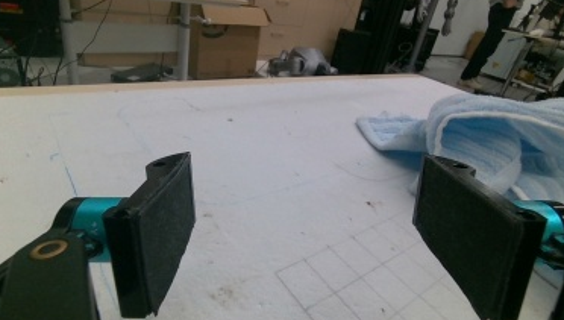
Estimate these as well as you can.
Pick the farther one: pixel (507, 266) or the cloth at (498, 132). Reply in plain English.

Between pixel (507, 266) and the cloth at (498, 132), the one lying at greater depth is the cloth at (498, 132).

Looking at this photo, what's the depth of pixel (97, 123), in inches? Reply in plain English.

The z-distance from the camera to pixel (97, 123) is 10.5 in.

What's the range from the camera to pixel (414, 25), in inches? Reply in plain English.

Relative to the camera, pixel (414, 25) sits at a depth of 138.5 in.

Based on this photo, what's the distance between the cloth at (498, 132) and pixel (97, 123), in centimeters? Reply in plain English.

Pixel (97, 123) lies at a distance from the cloth at (498, 132) of about 32.0 cm.

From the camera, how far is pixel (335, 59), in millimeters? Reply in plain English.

Measured from the camera, pixel (335, 59) is 3167 mm away.

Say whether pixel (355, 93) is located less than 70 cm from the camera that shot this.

yes

